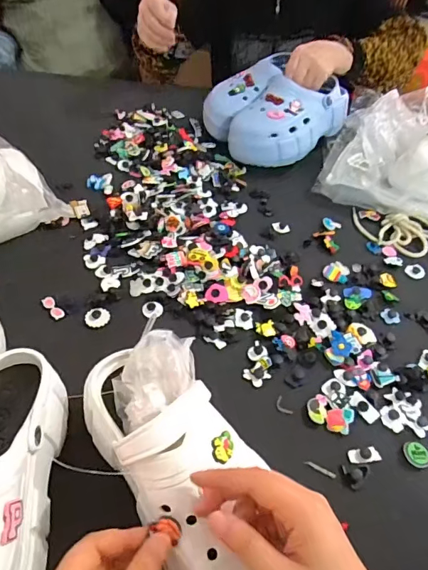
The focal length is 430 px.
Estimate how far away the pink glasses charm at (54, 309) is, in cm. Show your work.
Edges: (44, 297), (61, 319)
Actual size ≈ 3.4 cm
Size in the image = √((61 - 44)² + (319 - 297)²) = 28 px
Depth = focal length × actual size / size in the image = 430 × 3.4 / 28 = 52.2 cm
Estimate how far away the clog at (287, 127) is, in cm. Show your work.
Edges: (249, 165), (337, 80)
Actual size ≈ 21.8 cm
Size in the image = √((337 - 249)² + (165 - 80)²) = 122 px
Depth = focal length × actual size / size in the image = 430 × 21.8 / 122 = 76.8 cm
